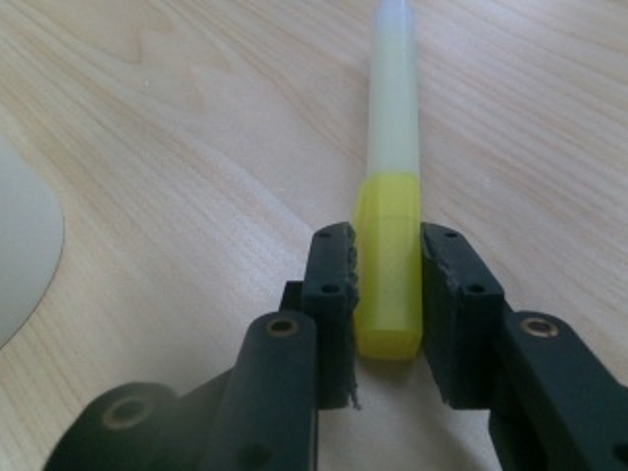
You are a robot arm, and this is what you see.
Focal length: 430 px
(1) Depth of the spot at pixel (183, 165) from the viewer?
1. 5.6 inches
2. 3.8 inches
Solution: 1. 5.6 inches
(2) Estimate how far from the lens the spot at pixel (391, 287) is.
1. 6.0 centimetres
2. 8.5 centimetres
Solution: 2. 8.5 centimetres
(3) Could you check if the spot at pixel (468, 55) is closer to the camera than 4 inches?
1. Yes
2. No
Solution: 2. No
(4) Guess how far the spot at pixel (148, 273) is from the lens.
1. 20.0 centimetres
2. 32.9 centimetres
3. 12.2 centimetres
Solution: 3. 12.2 centimetres
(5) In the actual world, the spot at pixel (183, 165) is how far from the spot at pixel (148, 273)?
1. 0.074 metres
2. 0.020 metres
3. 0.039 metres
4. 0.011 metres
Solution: 3. 0.039 metres
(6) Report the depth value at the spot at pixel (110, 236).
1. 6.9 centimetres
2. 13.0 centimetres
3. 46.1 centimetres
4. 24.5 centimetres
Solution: 2. 13.0 centimetres
